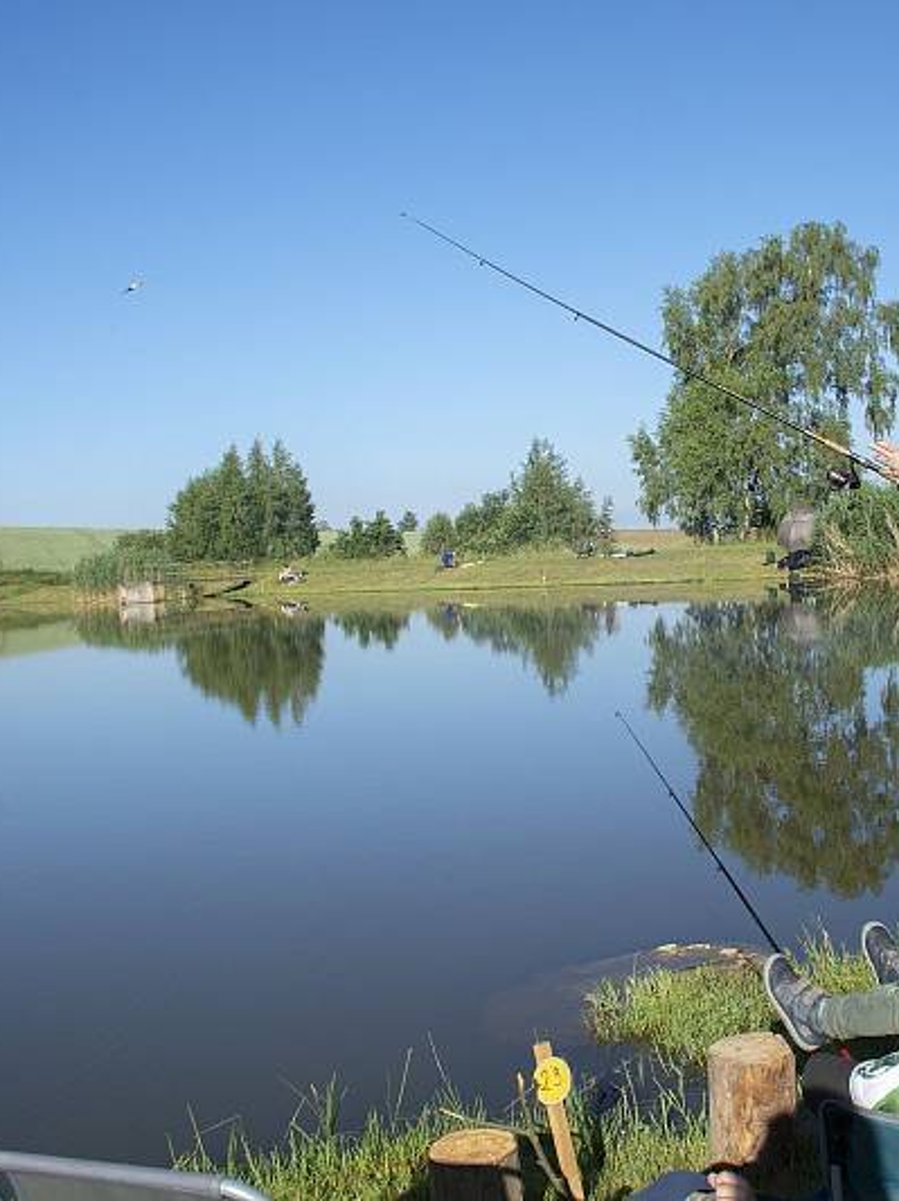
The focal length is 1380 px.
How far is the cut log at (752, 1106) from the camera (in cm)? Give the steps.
Opposite edges: (751, 1032), (751, 1166)
Real size ≈ 33.1 cm
Size in pixels = 1166 - 1032 = 134 px
Distance = focal length × real size / size in pixels = 1380 × 33.1 / 134 = 340.9 cm
